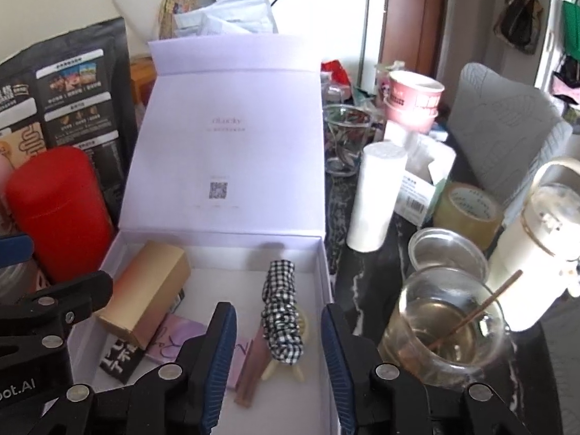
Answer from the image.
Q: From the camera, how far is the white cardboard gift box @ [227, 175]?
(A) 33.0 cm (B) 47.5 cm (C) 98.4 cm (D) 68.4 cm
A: (A) 33.0 cm
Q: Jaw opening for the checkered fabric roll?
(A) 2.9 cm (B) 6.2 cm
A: (A) 2.9 cm
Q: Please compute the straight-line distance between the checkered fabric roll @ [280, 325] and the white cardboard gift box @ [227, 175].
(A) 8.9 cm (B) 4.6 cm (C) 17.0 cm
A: (C) 17.0 cm
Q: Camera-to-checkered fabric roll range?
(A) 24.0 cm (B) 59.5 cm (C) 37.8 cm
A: (A) 24.0 cm
